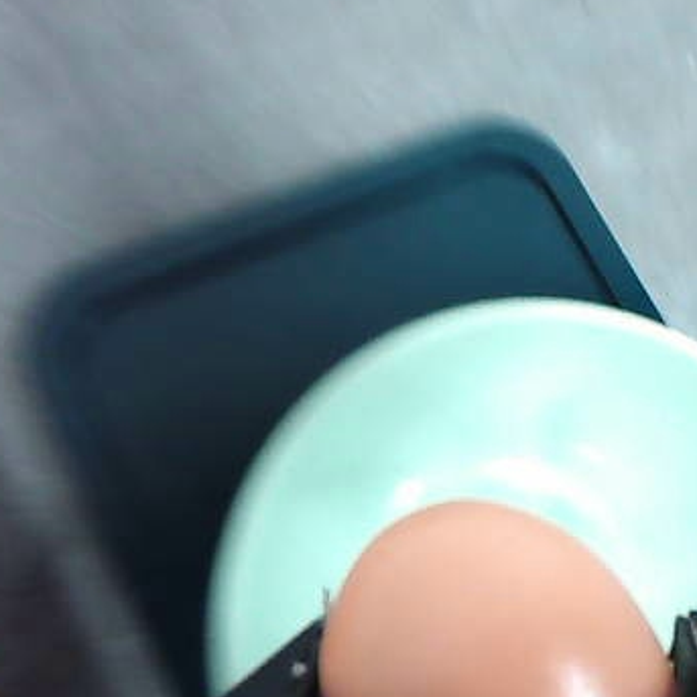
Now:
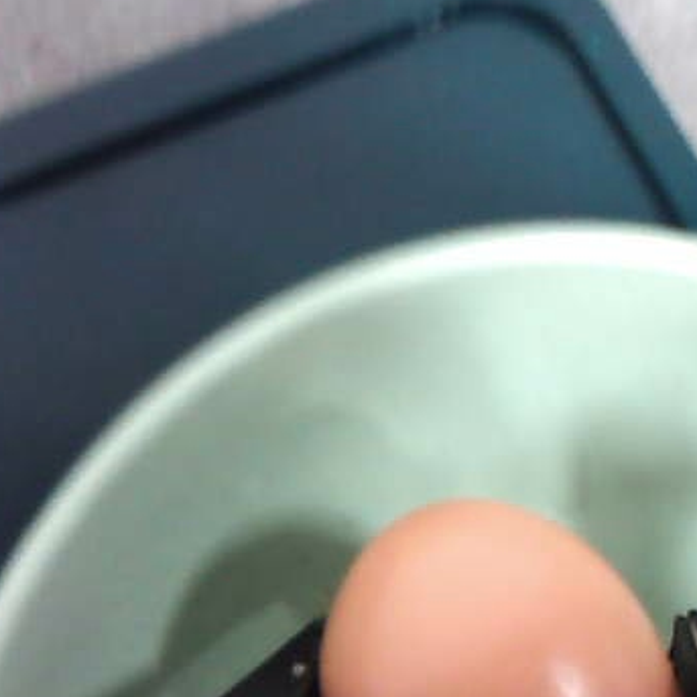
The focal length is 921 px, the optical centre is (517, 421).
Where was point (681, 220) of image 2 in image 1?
[616, 298]
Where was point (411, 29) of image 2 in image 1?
[440, 173]
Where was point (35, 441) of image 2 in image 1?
[213, 427]
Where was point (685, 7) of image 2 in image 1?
[618, 157]
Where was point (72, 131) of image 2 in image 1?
[233, 235]
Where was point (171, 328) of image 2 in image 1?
[294, 358]
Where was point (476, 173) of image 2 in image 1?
[483, 264]
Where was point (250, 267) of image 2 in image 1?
[342, 321]
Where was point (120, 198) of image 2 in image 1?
[261, 277]
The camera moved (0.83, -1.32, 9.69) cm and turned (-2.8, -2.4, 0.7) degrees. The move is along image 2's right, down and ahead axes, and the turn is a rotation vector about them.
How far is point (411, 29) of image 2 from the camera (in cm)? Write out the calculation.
In image 1: (440, 173)
Lens distortion: small
Corrected for the turn = (440, 173) rotated by (2.8, 2.4, -0.7) degrees = (475, 126)
Parallax in y = 126 - 29 = 97 px
Pixels from centre = 126 - 421 = -295 px
Depth = (focal length * move down - pixels from centre * move ahead) / parallax = (921 * (-1.32) - (-295) * 9.69) / 97 = (-1215.72 - (-2858.55)) / 97 = 1642.83 / 97 = 16.9 cm
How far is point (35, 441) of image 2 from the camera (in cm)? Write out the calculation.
In image 1: (213, 427)
Lens distortion: small
Corrected for the turn = (213, 427) rotated by (2.8, 2.4, -0.7) degrees = (255, 386)
Parallax in x = 255 - 35 = 220 px
Pixels from centre = 255 - 517 = -262 px
Depth = (focal length * move right - pixels from centre * move ahead) / parallax = (921 * 0.83 - (-262) * 9.69) / 220 = (764.43 - (-2538.78)) / 220 = 3303.21 / 220 = 15.0 cm
